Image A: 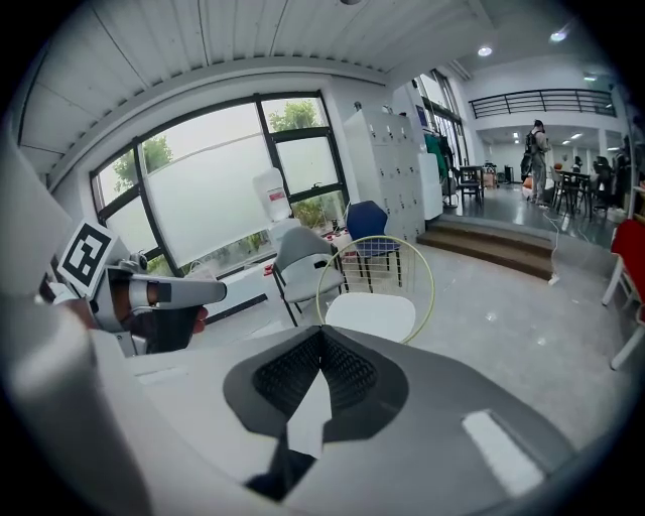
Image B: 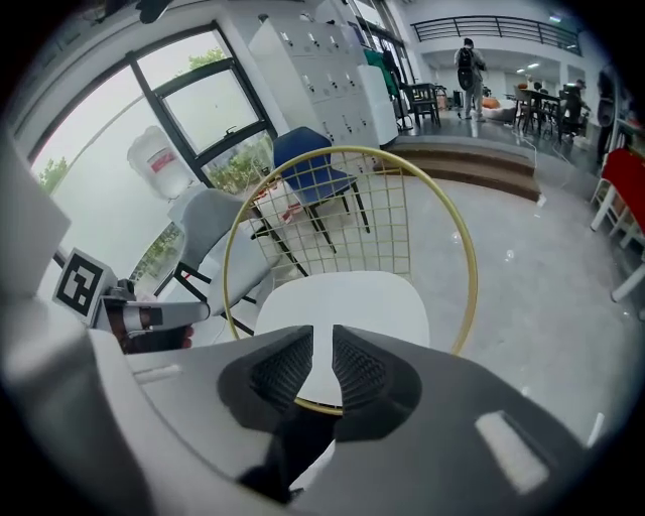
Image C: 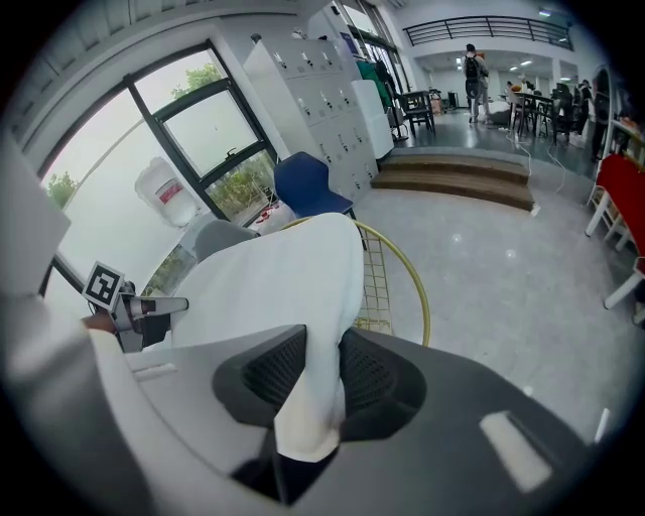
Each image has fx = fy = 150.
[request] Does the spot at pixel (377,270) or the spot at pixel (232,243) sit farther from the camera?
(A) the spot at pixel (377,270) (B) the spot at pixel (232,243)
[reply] A
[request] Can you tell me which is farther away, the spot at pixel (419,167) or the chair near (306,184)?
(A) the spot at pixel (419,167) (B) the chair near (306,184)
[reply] A
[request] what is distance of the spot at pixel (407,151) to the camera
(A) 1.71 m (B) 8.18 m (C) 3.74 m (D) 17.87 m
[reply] A
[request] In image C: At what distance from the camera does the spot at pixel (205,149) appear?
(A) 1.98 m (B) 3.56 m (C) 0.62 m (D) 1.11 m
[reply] D
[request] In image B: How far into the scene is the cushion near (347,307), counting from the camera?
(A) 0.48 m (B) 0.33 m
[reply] B
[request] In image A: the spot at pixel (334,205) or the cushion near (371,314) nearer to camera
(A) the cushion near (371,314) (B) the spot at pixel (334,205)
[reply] A
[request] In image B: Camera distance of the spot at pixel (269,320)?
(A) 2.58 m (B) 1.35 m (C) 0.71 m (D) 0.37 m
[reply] D
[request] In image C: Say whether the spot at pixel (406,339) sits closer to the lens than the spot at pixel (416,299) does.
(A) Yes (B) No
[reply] A
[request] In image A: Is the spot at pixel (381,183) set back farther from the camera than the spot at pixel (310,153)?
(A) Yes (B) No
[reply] B
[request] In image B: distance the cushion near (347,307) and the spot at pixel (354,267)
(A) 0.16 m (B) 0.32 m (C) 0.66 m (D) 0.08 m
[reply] C
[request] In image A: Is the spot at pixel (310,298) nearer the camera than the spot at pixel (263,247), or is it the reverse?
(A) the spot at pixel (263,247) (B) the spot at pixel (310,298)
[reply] B
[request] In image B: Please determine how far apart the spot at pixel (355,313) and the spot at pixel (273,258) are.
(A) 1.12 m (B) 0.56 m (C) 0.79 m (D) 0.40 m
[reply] D
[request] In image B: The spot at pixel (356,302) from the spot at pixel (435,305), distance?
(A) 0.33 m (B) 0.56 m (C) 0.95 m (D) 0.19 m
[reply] B
